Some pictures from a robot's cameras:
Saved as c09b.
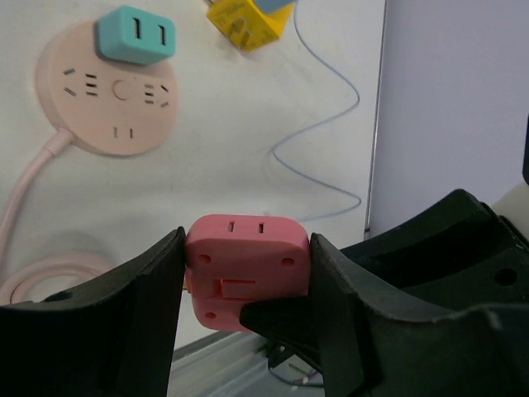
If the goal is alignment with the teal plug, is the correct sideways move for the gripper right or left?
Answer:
left
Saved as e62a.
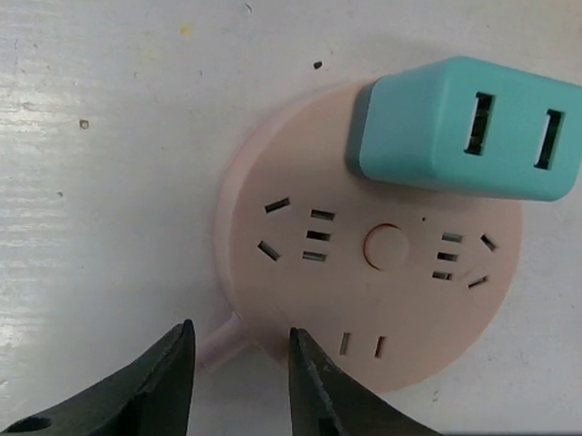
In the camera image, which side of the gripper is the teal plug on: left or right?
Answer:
right
